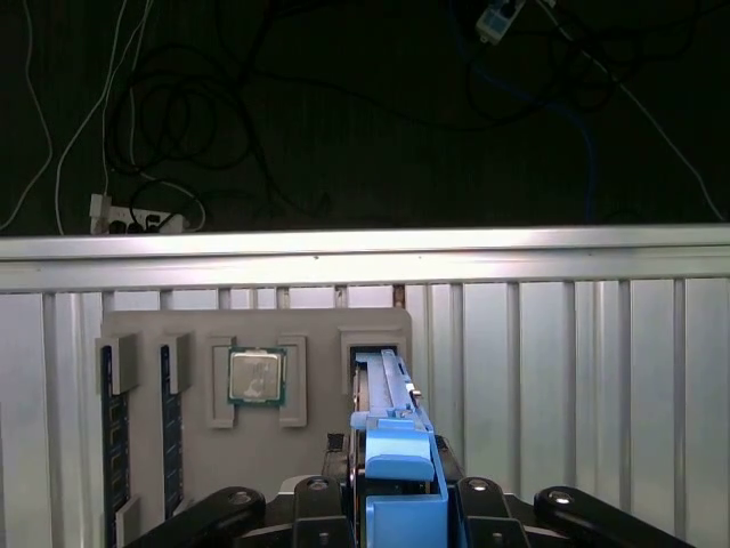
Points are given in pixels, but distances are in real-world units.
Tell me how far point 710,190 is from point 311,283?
1301 mm

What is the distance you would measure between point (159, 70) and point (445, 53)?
721 millimetres

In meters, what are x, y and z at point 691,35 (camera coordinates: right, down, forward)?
(0.839, -0.626, 1.147)

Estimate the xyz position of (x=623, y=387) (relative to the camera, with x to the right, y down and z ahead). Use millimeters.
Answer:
(184, 76, 318)

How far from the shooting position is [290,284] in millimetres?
309

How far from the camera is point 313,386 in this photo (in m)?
0.300

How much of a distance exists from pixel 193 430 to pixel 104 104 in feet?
3.686

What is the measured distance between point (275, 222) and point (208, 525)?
1.077 metres

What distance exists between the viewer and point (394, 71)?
1.132 meters

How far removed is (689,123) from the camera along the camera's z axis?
116.1cm

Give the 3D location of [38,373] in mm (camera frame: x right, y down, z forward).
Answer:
(-224, 64, 305)

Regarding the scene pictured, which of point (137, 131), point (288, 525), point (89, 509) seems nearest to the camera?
point (288, 525)

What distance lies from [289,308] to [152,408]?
11.3 centimetres

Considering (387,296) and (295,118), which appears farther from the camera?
(295,118)

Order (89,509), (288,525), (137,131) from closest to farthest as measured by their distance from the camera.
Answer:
(288,525) < (89,509) < (137,131)

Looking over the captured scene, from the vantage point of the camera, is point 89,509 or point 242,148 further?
point 242,148

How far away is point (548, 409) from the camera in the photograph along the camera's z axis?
0.317 metres

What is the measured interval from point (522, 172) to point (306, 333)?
39.87 inches

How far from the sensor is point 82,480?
0.309m

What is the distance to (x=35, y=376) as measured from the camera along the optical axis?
12.03 inches

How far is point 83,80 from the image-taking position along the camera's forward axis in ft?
3.677

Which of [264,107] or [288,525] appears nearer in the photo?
[288,525]

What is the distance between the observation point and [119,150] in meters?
1.124
